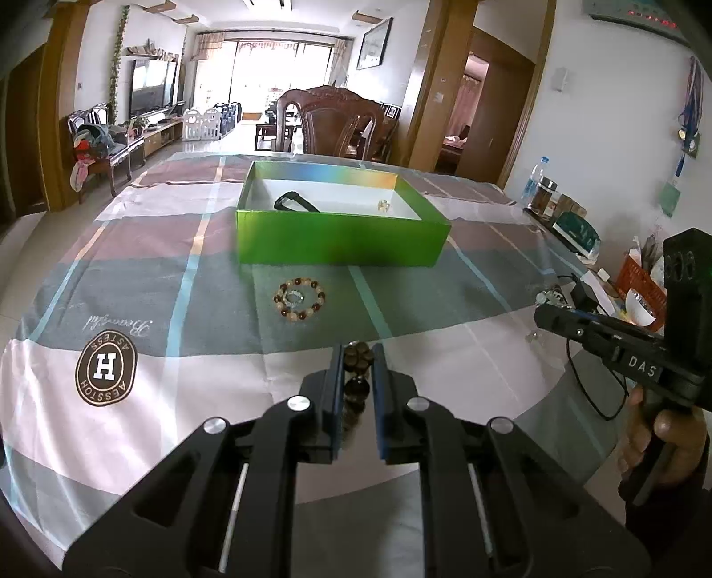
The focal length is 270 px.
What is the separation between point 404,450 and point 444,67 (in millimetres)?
2594

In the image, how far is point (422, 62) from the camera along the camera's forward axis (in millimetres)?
1773

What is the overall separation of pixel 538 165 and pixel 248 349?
1.210m

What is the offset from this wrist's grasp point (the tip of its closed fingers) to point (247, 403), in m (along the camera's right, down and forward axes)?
(-0.085, 0.060, 0.056)

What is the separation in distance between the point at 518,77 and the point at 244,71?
16.122 ft

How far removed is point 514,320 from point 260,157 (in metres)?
0.705

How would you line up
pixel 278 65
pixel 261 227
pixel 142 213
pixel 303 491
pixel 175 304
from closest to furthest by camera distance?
pixel 303 491
pixel 175 304
pixel 261 227
pixel 142 213
pixel 278 65

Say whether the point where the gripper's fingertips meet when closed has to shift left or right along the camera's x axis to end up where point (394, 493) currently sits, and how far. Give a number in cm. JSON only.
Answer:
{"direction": "right", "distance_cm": 2.7}

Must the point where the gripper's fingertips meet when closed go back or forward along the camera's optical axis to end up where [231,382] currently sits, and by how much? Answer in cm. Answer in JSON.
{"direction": "forward", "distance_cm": 6.6}

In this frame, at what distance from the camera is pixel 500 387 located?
0.245 m

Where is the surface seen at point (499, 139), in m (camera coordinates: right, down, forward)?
(1.687, -1.682, 2.596)

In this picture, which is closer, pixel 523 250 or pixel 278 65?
pixel 523 250

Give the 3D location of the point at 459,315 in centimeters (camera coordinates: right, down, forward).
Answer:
(12.8, 4.2, 32.3)

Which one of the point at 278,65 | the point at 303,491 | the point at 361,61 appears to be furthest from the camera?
the point at 278,65

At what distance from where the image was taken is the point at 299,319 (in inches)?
10.51

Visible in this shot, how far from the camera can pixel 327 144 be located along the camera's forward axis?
3.351 feet

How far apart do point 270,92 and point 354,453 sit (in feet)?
20.111

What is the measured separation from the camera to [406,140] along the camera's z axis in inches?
86.34

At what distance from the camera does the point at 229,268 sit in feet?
0.986

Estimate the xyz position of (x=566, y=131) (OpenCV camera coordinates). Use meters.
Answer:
(0.905, -0.650, 0.779)

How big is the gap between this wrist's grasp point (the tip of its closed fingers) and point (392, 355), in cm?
13.5

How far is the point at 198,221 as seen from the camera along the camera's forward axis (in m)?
0.366

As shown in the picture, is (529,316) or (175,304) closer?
(175,304)

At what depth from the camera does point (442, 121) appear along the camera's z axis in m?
2.032

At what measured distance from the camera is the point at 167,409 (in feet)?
0.521

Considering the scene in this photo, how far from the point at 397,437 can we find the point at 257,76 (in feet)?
20.284

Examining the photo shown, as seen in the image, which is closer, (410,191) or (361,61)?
(410,191)
